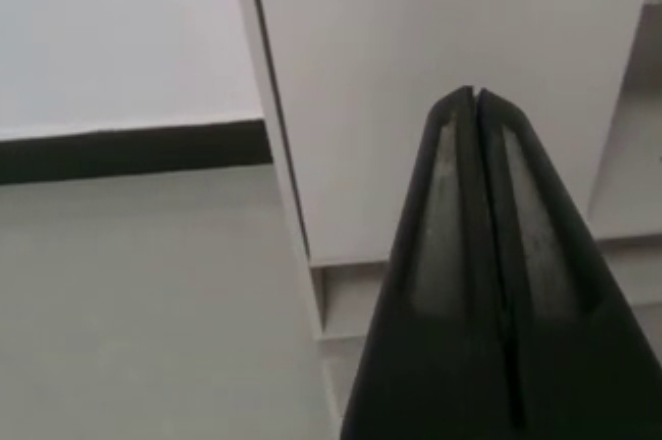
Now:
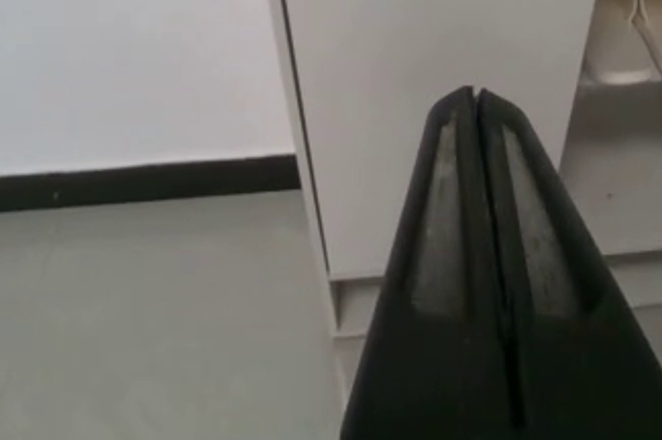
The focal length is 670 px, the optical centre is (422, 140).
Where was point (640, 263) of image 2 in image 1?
out of view
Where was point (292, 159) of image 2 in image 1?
[263, 128]
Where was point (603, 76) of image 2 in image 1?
out of view
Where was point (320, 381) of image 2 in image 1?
[301, 397]
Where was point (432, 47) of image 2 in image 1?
out of view
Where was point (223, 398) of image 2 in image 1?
[177, 418]
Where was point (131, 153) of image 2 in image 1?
[72, 117]
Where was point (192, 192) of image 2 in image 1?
[150, 166]
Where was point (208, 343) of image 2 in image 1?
[162, 348]
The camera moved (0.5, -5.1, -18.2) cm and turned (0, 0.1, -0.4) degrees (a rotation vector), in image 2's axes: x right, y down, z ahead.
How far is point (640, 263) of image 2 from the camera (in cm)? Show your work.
Same point in image 1: out of view, so can't triangulate
Estimated depth ≈ 96.8 cm
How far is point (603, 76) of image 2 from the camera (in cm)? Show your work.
Same point in image 1: out of view, so can't triangulate
Estimated depth ≈ 70.2 cm
